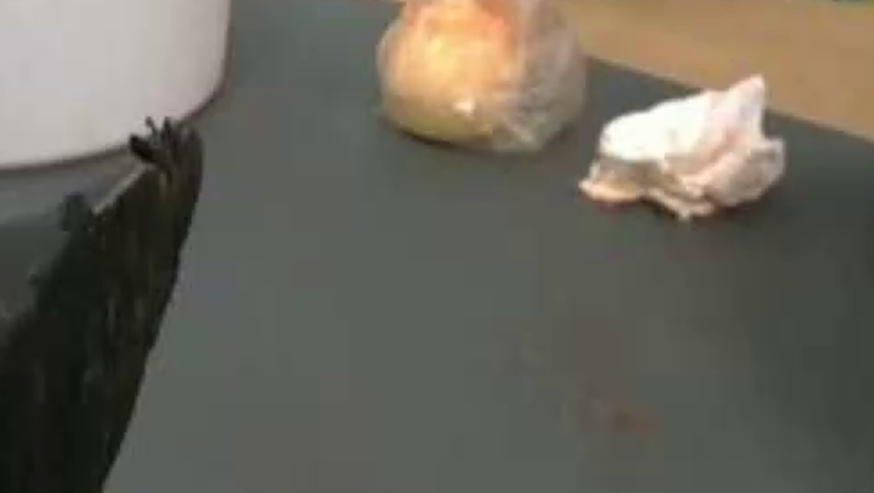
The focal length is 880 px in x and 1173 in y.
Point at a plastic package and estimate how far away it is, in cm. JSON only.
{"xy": [484, 67], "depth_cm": 45.4}
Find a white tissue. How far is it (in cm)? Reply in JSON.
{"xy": [699, 156], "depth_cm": 42.0}
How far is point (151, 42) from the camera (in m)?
0.42
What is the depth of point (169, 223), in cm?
11.4
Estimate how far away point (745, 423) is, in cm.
31.3
